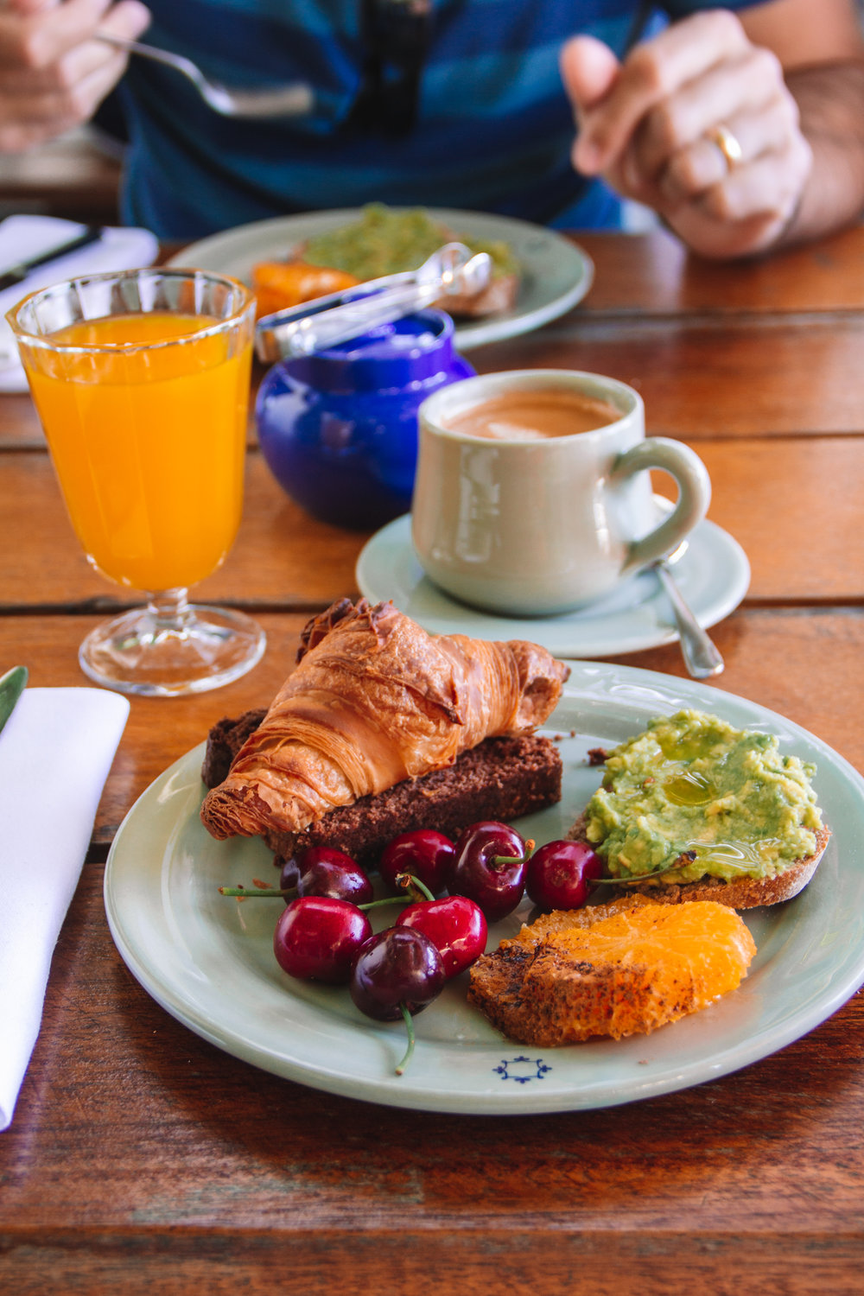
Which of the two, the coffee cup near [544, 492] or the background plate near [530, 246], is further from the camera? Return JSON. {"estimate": "background plate"}
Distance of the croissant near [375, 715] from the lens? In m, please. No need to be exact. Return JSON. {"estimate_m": 0.55}
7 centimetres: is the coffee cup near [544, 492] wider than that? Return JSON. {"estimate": true}
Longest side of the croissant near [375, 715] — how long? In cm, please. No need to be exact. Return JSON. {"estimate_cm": 12}
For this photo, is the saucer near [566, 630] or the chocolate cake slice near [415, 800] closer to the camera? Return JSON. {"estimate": "chocolate cake slice"}
